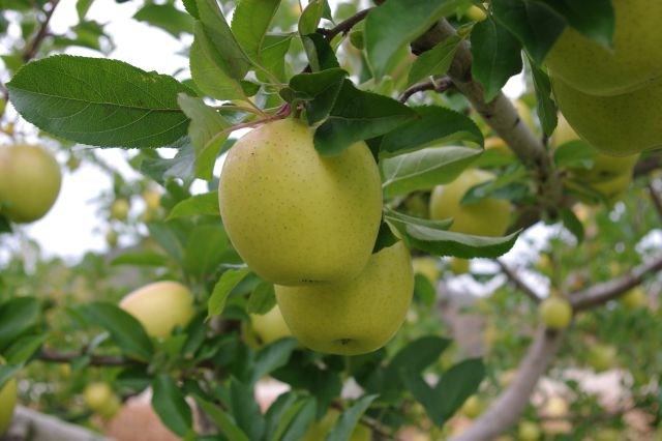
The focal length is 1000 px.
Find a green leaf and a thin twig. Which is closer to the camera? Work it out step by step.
Green leaf: pixel (100, 103), depth ≈ 48.6 cm
Thin twig: pixel (427, 86), depth ≈ 56.7 cm
Depths: 48.6 < 56.7
Closer: green leaf
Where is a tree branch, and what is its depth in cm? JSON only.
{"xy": [499, 117], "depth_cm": 58.5}
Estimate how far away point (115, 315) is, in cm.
78.0
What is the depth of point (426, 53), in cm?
47.6
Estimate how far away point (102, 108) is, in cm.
48.7
